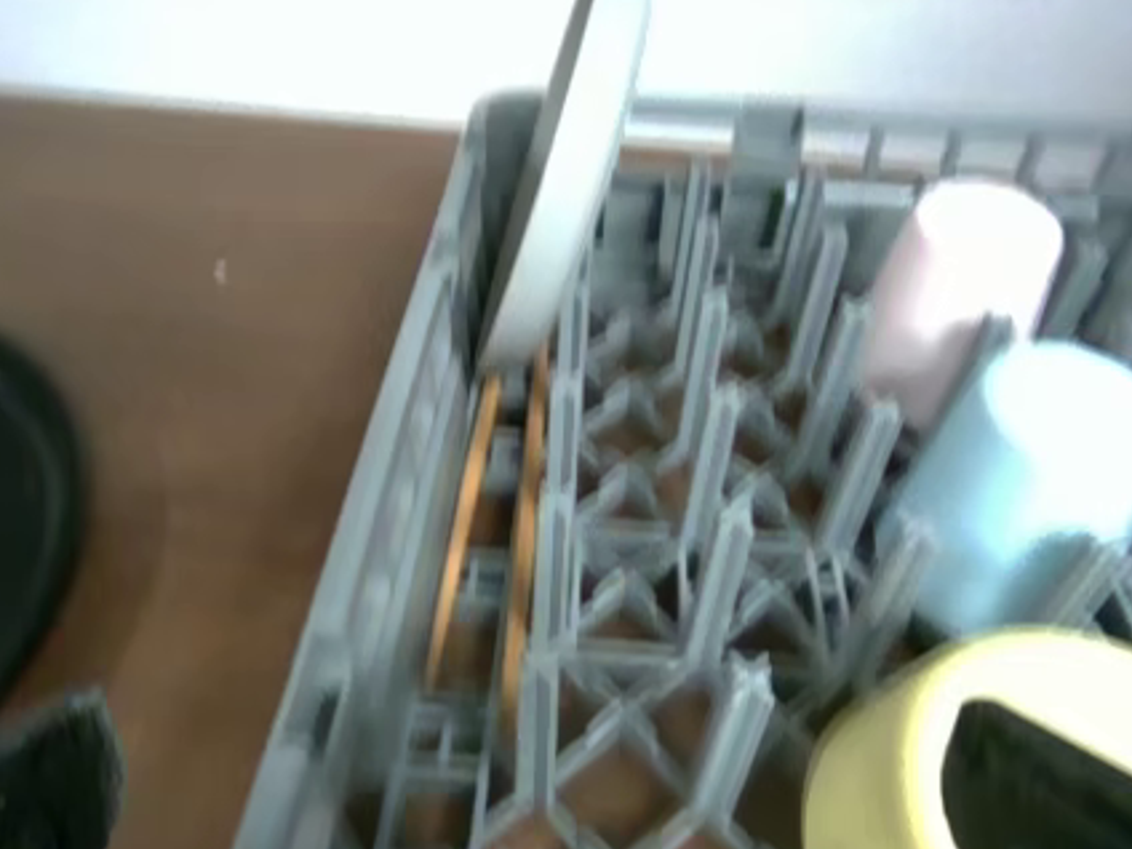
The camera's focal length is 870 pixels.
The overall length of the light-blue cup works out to 10.6 cm.
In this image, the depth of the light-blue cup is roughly 25.3 cm.
